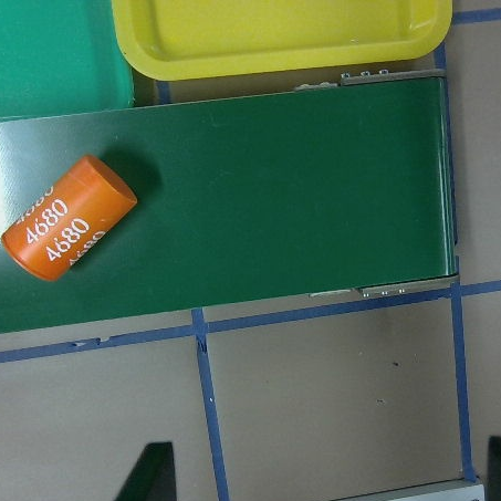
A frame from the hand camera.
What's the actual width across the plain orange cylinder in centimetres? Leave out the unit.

4.7

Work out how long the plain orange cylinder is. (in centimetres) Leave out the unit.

8.8

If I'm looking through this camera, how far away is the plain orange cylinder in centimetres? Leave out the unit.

34.2

